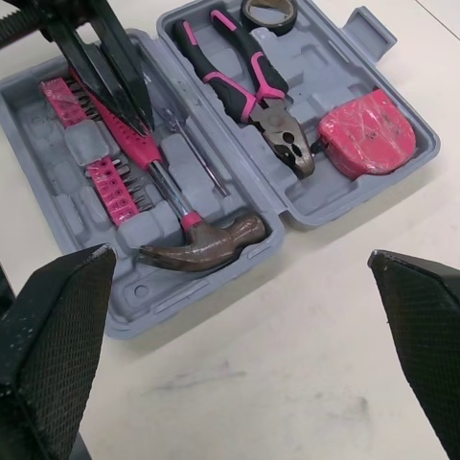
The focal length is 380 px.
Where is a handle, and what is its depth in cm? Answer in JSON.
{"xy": [239, 101], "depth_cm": 25.2}
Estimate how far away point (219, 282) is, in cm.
21.0
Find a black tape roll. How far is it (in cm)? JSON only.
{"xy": [253, 23], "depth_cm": 28.3}
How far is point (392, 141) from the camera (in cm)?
24.1
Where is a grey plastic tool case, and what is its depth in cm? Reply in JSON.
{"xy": [326, 62], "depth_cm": 27.3}
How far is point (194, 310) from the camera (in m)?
0.219
